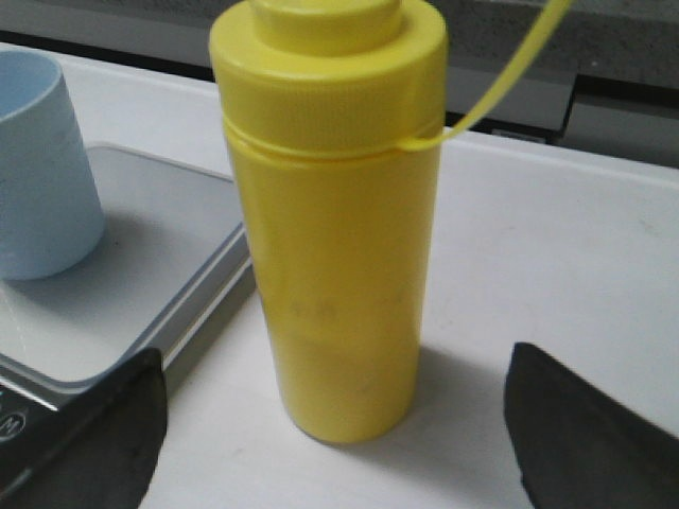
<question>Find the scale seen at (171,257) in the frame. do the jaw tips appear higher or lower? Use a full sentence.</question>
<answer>The jaw tips are lower in the frame.</answer>
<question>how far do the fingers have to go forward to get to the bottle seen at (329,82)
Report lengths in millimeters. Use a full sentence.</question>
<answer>Along where the gripper points, the separation between its tips and the bottle seen at (329,82) is 17 mm.</answer>
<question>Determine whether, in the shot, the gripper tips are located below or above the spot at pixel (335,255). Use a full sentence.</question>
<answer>In the shot, the gripper tips are below the spot at pixel (335,255).</answer>
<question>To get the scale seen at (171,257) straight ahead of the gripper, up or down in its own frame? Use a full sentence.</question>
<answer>In the tool frame, the vertical direction toward the scale seen at (171,257) is down.</answer>
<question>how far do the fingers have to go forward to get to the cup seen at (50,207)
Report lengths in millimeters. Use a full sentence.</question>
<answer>Along where the gripper points, the separation between its tips and the cup seen at (50,207) is 116 mm.</answer>
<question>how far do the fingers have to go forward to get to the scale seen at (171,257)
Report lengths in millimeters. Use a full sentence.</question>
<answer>Along where the gripper points, the separation between its tips and the scale seen at (171,257) is 141 mm.</answer>
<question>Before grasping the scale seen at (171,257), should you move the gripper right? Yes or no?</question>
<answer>no</answer>
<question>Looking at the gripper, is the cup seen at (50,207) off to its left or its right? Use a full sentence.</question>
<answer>With respect to the fingers, the cup seen at (50,207) is located on the left.</answer>
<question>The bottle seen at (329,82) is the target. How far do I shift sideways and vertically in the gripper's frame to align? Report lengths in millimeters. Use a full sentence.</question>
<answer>The sideways and vertical offset from the gripper's axis to the bottle seen at (329,82) is 5 mm to the left and 64 mm up.</answer>
